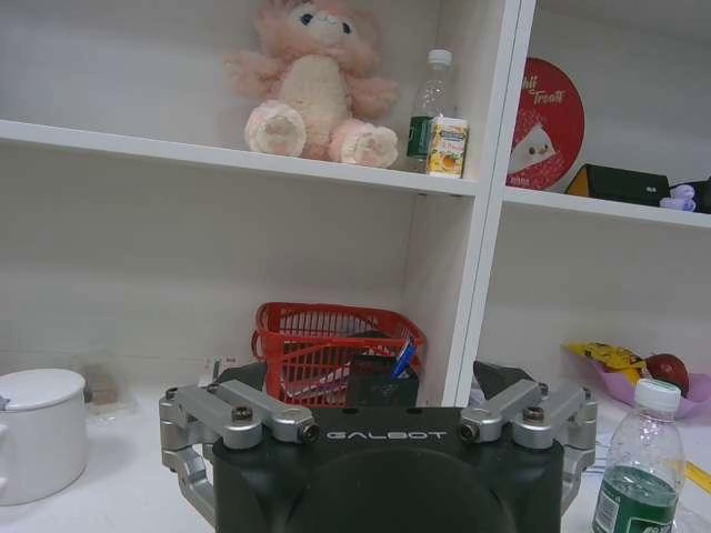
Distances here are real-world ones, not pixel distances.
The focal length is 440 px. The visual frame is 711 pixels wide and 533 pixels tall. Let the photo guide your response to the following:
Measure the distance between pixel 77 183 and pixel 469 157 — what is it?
0.600 m

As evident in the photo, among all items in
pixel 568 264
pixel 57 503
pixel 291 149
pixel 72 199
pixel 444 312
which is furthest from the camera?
pixel 568 264

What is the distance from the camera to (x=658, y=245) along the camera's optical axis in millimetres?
885

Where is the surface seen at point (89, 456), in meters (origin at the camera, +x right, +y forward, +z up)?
(-0.286, 0.472, -0.205)

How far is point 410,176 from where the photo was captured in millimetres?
520

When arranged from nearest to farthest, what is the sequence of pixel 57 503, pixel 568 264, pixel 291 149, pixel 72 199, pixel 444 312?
pixel 57 503
pixel 291 149
pixel 444 312
pixel 72 199
pixel 568 264

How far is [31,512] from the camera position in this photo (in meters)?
0.388

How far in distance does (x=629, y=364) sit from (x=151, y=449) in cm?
80.5

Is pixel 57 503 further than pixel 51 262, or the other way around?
pixel 51 262

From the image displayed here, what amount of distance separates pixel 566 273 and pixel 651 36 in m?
0.463

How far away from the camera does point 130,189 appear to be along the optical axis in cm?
69.7

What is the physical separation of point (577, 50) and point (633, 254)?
0.416m

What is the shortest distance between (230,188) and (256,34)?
246mm

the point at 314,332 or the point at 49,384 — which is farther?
the point at 314,332

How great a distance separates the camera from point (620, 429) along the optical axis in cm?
39.7

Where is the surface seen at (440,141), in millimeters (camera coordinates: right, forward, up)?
(119, 570, 169)

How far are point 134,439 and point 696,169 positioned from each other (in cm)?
109.4

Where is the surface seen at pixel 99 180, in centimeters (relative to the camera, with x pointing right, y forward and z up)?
(-39.9, 68.7, 14.3)

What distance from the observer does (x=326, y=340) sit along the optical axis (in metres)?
0.596

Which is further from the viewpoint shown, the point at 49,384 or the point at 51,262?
the point at 51,262

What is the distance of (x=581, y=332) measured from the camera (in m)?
0.893

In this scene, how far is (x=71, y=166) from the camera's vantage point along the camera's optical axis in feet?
2.220

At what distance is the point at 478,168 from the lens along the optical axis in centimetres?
54.7
